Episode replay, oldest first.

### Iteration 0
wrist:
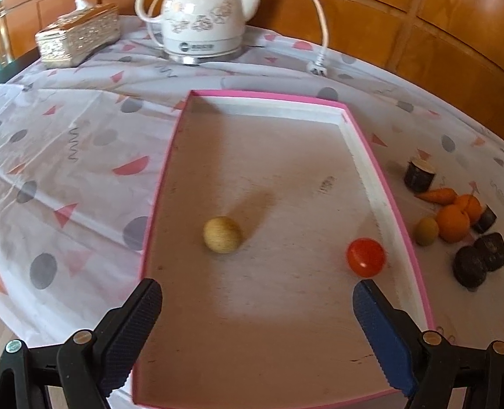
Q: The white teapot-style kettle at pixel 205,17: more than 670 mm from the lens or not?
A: no
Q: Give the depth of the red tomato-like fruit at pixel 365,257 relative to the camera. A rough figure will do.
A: roughly 181 mm

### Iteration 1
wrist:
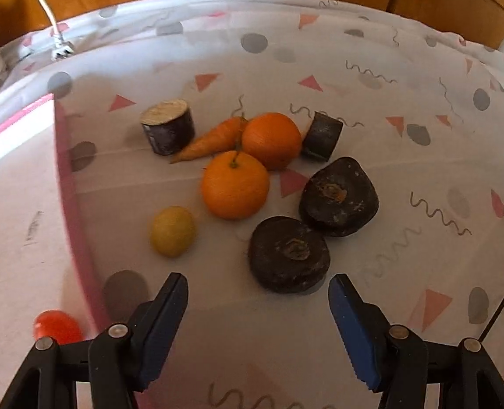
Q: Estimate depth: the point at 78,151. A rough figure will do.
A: roughly 185 mm
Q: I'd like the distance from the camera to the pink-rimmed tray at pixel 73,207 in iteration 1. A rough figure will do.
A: roughly 147 mm

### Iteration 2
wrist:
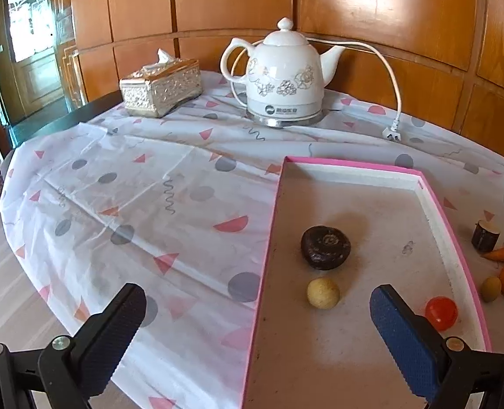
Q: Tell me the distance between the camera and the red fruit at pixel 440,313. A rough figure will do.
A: roughly 166 mm
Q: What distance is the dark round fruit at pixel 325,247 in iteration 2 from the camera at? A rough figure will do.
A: roughly 226 mm
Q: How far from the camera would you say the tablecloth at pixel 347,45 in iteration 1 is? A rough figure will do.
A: roughly 280 mm
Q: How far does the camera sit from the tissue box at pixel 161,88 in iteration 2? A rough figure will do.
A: roughly 517 mm
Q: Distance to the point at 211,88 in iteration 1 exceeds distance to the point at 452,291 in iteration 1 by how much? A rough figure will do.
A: roughly 85 mm
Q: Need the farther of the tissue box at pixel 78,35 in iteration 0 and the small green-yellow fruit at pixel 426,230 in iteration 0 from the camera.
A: the tissue box
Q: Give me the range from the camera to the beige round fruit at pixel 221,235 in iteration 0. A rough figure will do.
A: roughly 180 mm
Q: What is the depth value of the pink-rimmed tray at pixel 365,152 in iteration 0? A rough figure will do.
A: roughly 252 mm
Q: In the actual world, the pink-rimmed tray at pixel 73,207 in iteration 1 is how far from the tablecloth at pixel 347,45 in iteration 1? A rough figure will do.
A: roughly 336 mm
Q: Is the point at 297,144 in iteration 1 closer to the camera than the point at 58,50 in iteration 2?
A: yes
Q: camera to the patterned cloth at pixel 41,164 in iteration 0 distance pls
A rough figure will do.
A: roughly 235 mm
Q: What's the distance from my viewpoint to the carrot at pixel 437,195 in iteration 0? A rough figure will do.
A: roughly 260 mm
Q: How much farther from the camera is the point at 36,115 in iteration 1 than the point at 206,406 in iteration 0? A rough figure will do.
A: 51 mm
